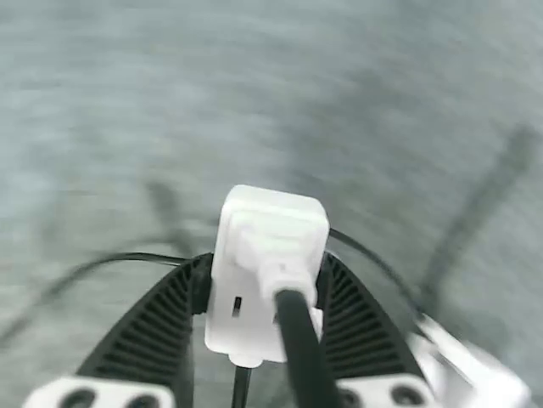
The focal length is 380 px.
### Measure the point at (160, 93) to the tabletop at (128, 102), straight line. Answer in a sentence.
The tabletop at (128, 102) lies at a distance from the point at (160, 93) of about 1.6 cm.

### how far apart the point at (461, 282) and the point at (217, 276)
Answer in a sentence.
The straight-line distance between the point at (461, 282) and the point at (217, 276) is 15.5 cm.

### Estimate, in the real 3D scene, the distance from the point at (209, 192) to the point at (486, 309). Answer in a sentence.
The point at (209, 192) and the point at (486, 309) sit about 16.6 cm from each other.

### Based on this photo, what's the distance between the point at (224, 365) and the point at (271, 154)? Answer in a sentence.
Taking depth into account, the point at (224, 365) and the point at (271, 154) are 11.5 cm apart.

